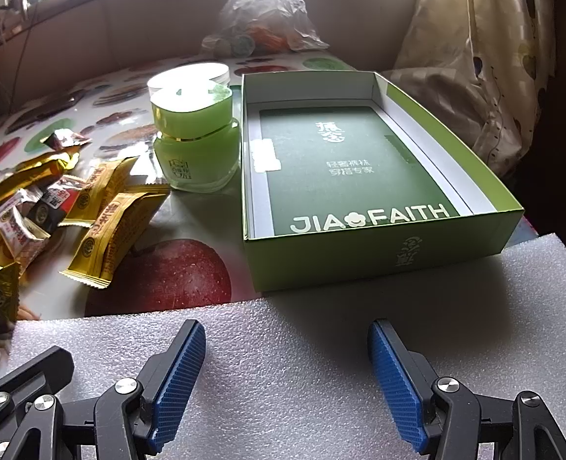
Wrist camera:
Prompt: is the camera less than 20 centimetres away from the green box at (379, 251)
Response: Yes

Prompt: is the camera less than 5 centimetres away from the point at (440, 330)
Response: No

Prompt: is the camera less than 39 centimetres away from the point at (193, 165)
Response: Yes

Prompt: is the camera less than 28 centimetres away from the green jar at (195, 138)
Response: Yes

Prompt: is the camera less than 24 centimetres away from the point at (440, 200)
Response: Yes

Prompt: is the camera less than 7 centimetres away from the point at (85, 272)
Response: No

